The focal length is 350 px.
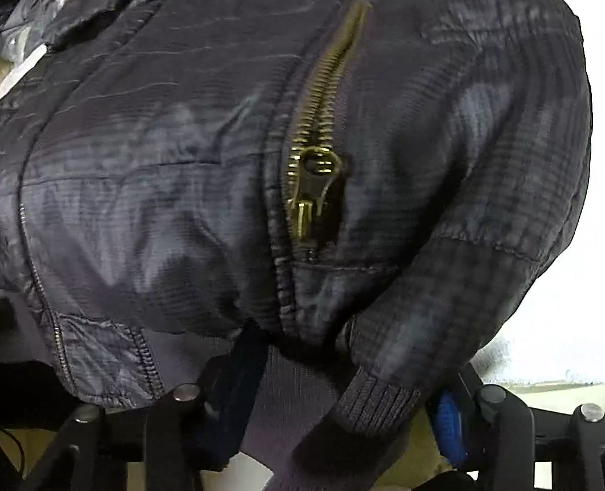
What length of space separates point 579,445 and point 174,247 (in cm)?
12.4

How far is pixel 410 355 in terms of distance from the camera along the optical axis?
7.8 centimetres

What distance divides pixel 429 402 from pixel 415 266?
3.8 cm

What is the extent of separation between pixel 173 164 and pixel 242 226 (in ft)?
0.106

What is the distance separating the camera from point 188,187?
0.339 ft

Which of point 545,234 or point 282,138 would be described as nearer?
point 545,234

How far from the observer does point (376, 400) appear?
0.274 ft

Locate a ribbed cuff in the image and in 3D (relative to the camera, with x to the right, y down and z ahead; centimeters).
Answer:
[374,394], at (1.8, 3.9, 8.4)

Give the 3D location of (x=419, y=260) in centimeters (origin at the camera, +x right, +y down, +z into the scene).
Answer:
(2.9, 0.4, 8.5)

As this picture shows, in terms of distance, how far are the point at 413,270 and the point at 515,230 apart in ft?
0.091

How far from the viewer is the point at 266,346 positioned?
111mm

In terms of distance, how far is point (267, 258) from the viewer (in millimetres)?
98

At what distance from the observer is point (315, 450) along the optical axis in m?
0.090

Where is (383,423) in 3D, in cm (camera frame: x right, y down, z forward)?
(2.1, 4.8, 8.4)

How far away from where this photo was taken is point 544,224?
0.072 meters

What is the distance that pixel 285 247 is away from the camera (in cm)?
9.5
